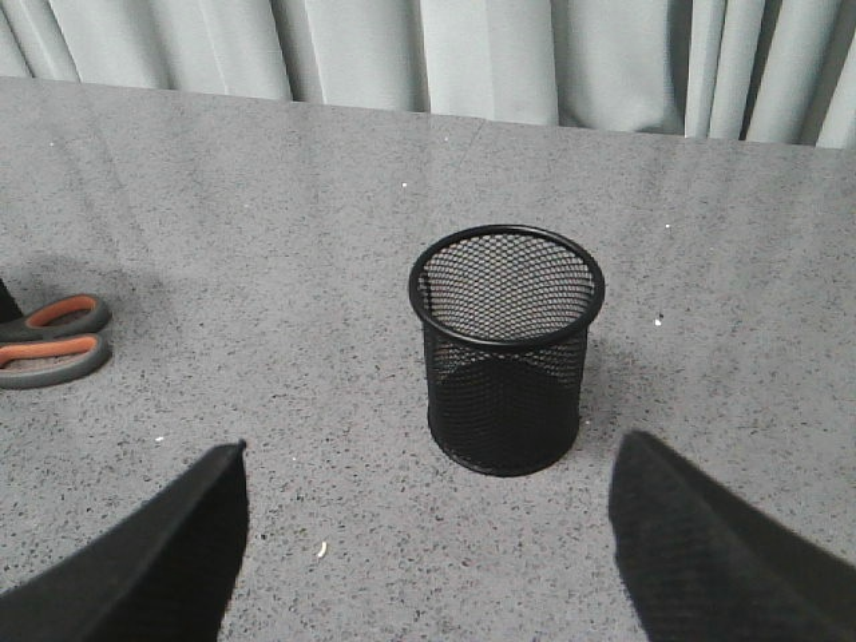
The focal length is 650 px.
Prompt: Are my fingertips within 9 in of the scissors? True or false?
Response: false

